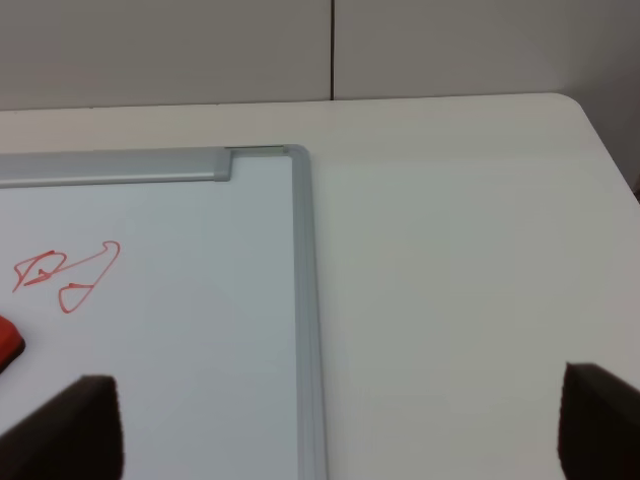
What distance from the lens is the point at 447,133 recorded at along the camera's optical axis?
0.629m

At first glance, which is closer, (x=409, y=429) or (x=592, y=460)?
(x=592, y=460)

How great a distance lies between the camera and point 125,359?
43.9 cm

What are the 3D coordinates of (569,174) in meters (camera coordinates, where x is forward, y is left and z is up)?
(0.580, -0.232, 0.061)

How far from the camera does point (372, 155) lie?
0.605m

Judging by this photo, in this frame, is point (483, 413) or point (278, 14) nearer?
point (483, 413)

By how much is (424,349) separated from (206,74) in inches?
15.76

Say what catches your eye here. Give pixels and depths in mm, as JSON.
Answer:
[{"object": "scribble", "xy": [76, 286], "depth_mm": 487}, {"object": "eraser", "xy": [5, 346], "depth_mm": 433}]

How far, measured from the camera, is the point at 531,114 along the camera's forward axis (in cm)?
65.0

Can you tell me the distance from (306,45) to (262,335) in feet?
1.133

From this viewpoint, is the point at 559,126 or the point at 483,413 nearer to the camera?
the point at 483,413

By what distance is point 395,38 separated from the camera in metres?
0.654

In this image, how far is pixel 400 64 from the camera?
0.676 m

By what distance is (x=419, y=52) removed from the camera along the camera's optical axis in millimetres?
667

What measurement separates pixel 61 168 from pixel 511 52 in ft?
1.571

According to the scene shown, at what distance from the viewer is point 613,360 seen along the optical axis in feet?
1.420

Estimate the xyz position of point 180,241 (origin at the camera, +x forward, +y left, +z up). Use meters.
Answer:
(0.520, 0.118, -0.001)

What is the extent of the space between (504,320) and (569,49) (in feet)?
1.203
